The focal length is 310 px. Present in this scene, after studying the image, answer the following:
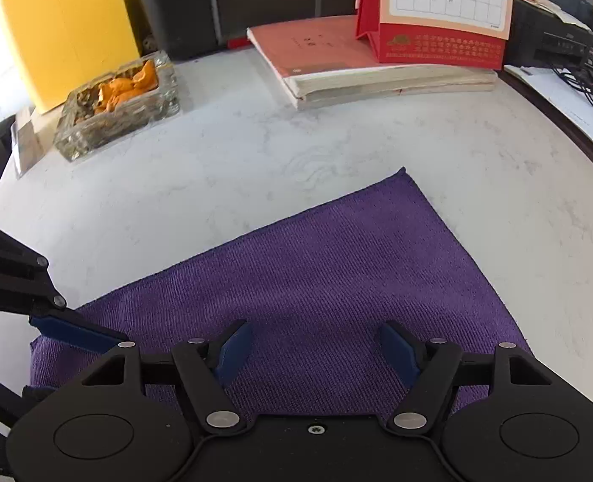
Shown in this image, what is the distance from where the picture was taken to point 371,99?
11.22 inches

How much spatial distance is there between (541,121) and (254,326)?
15.27 inches

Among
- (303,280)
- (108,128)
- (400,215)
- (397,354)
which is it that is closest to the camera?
(397,354)

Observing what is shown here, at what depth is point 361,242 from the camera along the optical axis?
0.191m

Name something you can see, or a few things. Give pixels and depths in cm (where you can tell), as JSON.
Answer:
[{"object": "glass dish", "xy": [116, 102]}, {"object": "towel", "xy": [333, 263], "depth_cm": 18.4}, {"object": "yellow box", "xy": [65, 29]}, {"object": "red desk calendar", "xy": [439, 29], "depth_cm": 24.7}]

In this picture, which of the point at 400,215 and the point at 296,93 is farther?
the point at 296,93

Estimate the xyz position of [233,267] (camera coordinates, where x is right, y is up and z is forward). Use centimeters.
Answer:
(-3.7, -1.5, 18.6)

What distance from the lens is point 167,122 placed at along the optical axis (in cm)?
28.3

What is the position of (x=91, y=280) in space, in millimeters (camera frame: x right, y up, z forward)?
(-145, -26, 189)

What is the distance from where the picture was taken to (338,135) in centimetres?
25.3

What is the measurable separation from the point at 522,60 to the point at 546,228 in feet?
1.359

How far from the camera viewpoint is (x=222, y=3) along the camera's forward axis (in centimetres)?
30.5

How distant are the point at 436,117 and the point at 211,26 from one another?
29.9 centimetres

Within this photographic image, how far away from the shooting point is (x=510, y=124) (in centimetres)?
26.9

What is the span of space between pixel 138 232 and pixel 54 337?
104mm

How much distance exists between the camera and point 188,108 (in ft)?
0.964

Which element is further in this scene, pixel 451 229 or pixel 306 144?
pixel 306 144

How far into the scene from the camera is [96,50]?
322 millimetres
